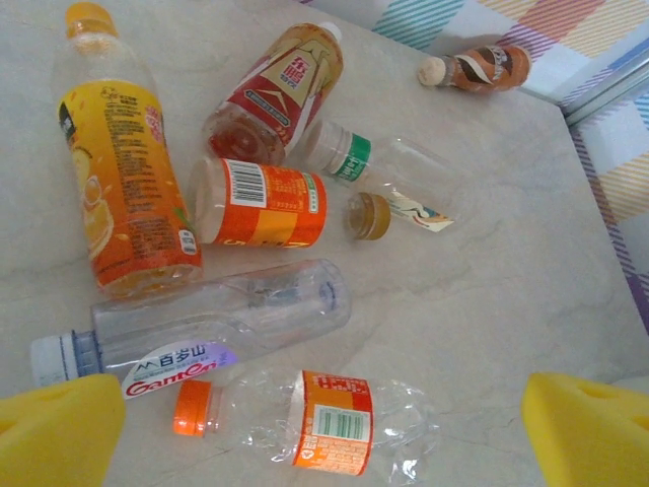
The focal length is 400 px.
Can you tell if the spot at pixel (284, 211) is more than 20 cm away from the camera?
yes

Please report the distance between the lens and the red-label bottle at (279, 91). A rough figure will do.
It's about 29 cm away.

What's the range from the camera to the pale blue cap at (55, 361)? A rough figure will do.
The depth is 19 cm.

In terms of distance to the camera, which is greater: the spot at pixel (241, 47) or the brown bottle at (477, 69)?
The more distant is the brown bottle at (477, 69).

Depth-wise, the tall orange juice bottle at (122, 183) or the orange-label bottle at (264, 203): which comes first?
Pretty sure it's the tall orange juice bottle.

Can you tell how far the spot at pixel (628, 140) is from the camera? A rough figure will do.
About 63 cm.

